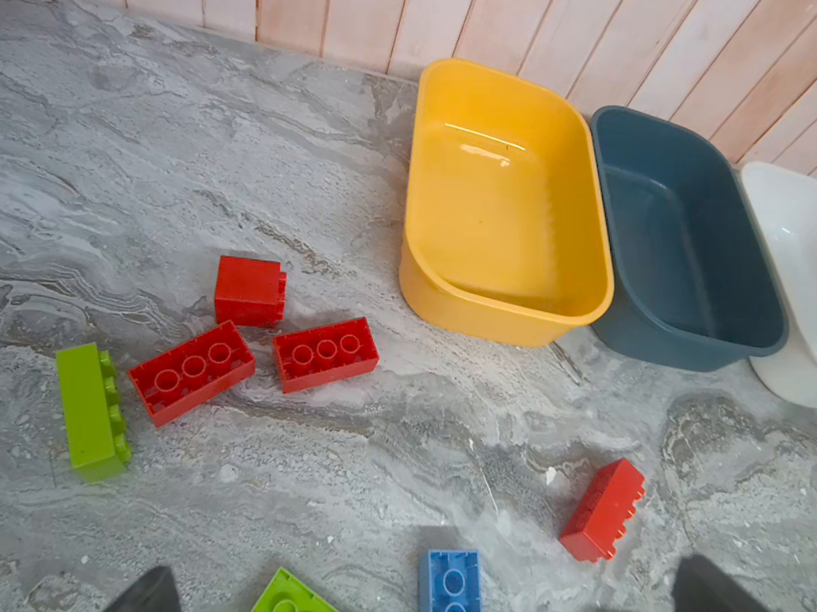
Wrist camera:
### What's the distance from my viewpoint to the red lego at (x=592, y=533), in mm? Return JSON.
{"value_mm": 316}

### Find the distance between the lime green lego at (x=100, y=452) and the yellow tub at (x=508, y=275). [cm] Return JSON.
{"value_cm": 30.7}

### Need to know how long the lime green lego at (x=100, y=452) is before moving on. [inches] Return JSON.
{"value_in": 2.7}

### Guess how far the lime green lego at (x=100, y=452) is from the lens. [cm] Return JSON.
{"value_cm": 25.6}

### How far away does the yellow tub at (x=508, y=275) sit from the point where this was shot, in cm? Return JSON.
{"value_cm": 43.1}

